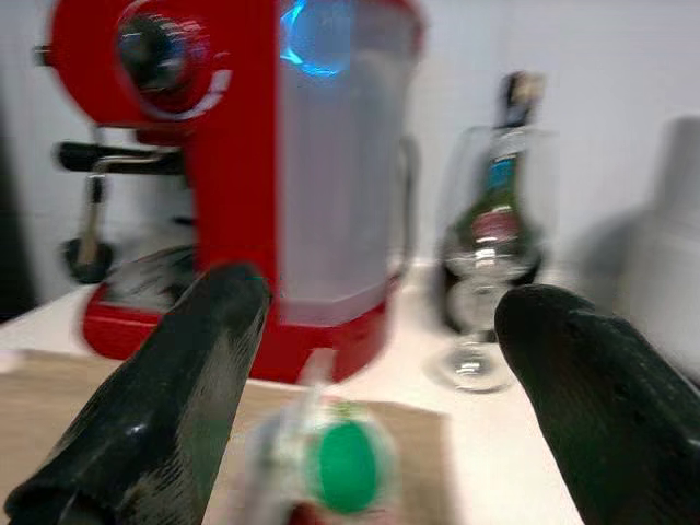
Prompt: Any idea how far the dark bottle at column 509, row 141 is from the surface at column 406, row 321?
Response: 18.3 cm

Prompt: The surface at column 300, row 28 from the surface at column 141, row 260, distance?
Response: 29.6 cm

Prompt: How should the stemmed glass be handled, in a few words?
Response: Gently, holding it by the stem

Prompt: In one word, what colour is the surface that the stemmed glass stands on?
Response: White

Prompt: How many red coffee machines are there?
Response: There is one red coffee machine.

